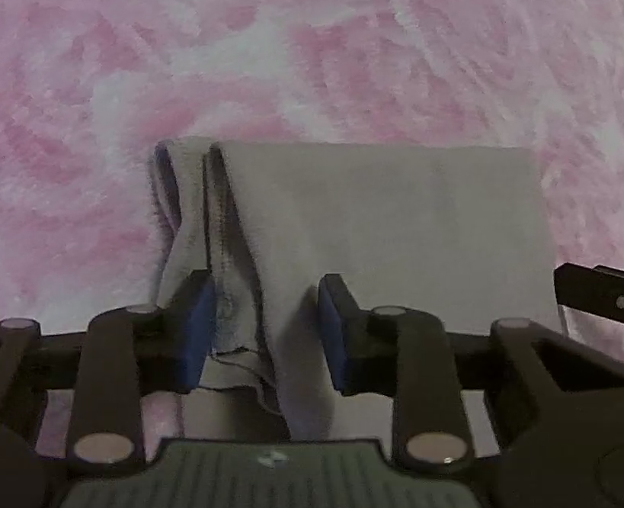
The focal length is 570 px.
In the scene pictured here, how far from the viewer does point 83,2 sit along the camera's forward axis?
0.563 feet

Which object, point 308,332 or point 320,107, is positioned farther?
point 320,107

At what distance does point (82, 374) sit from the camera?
3.14 inches

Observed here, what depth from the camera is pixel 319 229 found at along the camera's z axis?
179mm

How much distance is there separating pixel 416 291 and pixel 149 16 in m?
0.14

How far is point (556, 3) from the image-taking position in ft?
1.23

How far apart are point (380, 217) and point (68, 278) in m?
0.10

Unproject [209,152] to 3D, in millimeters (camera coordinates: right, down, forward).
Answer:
(-32, -31, 172)

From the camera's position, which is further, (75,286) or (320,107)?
(320,107)

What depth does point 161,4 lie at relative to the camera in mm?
189

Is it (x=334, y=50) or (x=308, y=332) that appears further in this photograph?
(x=334, y=50)

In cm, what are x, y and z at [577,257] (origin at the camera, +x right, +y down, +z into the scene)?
(15.3, 0.8, 30.7)

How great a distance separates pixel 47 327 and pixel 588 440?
0.14 metres

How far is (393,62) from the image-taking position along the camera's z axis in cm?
25.4

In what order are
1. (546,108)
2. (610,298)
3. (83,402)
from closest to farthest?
(83,402)
(610,298)
(546,108)

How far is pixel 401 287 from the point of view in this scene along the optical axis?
0.627 ft

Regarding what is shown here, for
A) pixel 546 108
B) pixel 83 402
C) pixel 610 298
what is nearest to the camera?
pixel 83 402

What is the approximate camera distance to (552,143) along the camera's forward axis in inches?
12.69

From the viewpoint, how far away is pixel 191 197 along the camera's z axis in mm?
168

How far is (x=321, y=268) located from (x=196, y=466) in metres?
0.12

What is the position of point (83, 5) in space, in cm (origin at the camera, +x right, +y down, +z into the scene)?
(-7.9, -8.3, 17.1)

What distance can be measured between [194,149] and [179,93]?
0.03 metres

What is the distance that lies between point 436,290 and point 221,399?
0.277ft
